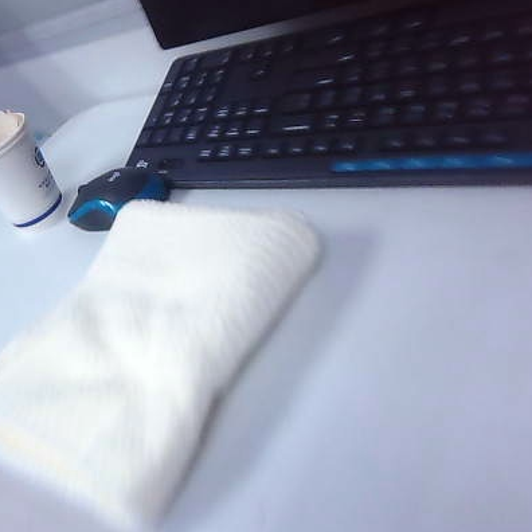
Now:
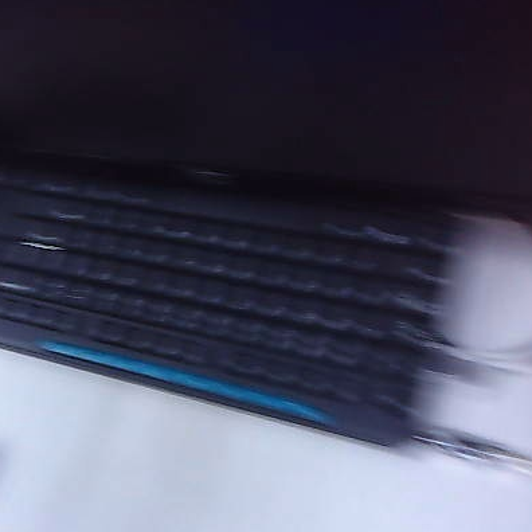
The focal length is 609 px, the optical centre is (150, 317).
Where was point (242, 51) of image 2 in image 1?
out of view
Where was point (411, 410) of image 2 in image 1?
out of view
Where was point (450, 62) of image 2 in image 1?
out of view
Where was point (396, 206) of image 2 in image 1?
out of view
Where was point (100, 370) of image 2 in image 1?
[381, 176]
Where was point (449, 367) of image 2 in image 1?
out of view
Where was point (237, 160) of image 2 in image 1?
out of view
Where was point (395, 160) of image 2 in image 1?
out of view
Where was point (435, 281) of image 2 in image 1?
out of view
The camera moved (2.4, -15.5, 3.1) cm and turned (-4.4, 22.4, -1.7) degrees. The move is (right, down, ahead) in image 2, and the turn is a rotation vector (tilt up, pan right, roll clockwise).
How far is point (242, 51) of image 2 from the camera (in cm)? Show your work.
Same point in image 1: out of view, so can't triangulate
Estimated depth ≈ 30.1 cm
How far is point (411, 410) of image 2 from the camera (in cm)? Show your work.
Same point in image 1: out of view, so can't triangulate
Estimated depth ≈ 33.3 cm
